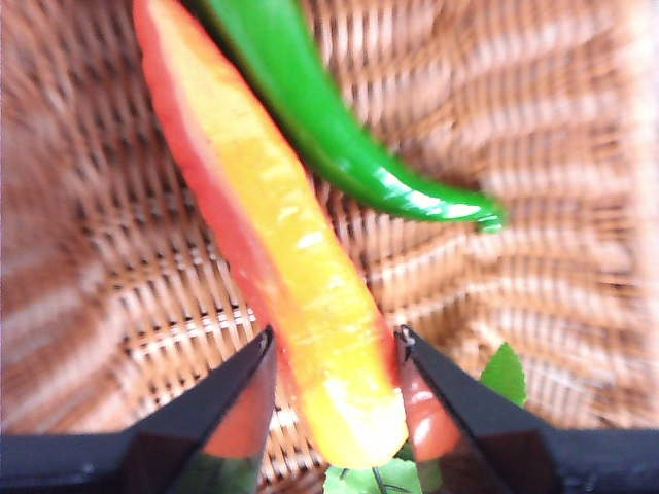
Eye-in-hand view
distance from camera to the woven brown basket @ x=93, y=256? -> 14.8 cm
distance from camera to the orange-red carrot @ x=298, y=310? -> 12.1 cm
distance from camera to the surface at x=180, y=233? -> 15.6 cm
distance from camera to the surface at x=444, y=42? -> 15.9 cm
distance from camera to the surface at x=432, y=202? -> 14.8 cm
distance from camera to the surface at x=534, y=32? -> 13.7 cm
